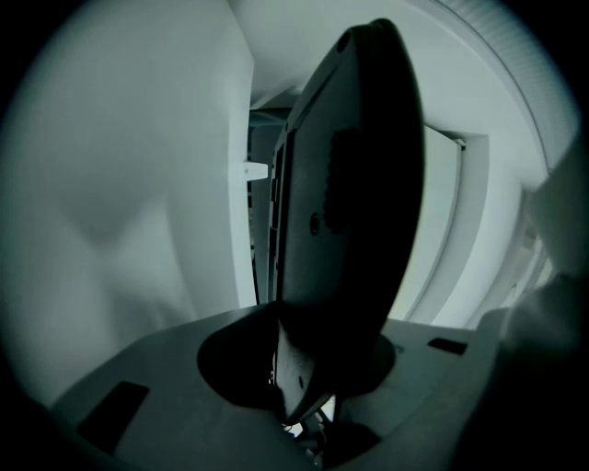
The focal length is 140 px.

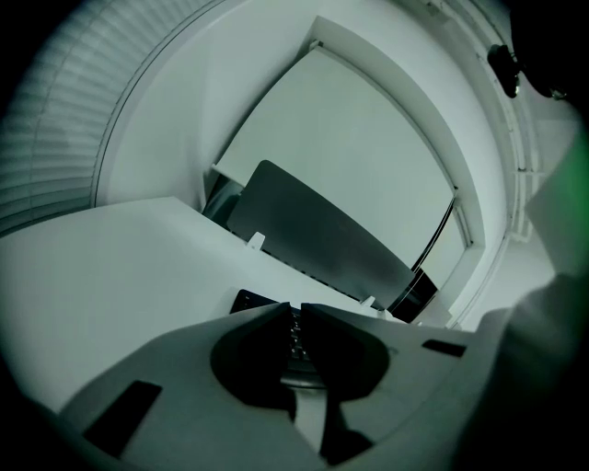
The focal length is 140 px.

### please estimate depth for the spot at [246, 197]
Approximately 34.9 cm

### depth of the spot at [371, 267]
Approximately 44.2 cm

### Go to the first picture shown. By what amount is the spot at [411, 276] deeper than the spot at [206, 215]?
Approximately 38.4 cm

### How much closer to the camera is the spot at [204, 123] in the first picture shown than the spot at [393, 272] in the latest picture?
32.9 cm

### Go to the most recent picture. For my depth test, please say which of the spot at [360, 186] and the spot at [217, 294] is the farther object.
The spot at [360, 186]

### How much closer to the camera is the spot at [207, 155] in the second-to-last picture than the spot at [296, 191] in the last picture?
20.1 cm

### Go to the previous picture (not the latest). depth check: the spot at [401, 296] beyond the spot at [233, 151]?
Yes

